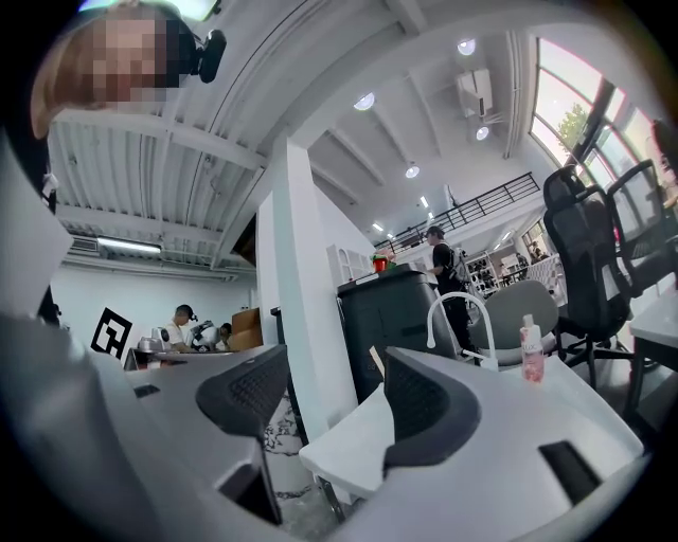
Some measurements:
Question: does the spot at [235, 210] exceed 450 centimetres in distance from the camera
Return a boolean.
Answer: False

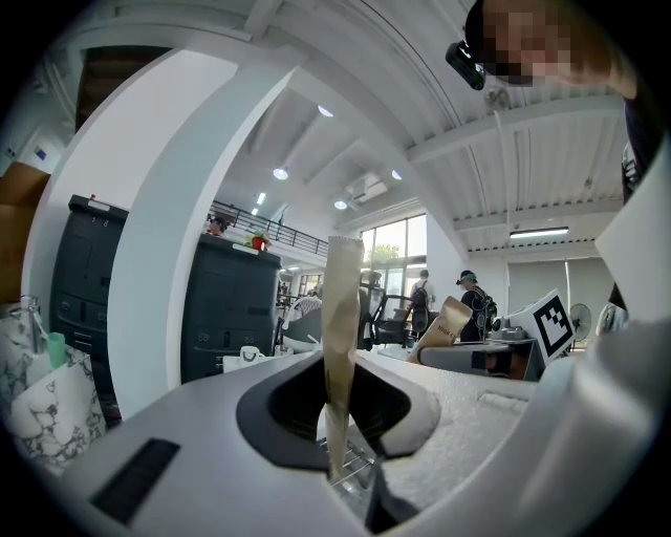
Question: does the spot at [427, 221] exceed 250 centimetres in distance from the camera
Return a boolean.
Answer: True

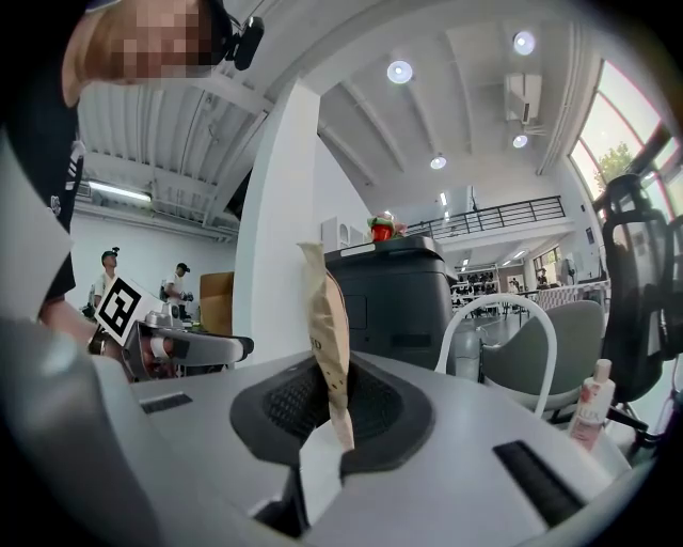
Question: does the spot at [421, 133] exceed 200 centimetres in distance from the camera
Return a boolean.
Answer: True

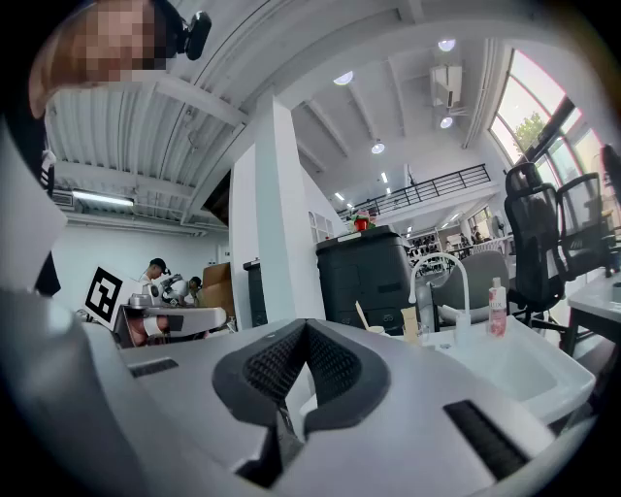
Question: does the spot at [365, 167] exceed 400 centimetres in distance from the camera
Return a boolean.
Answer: True

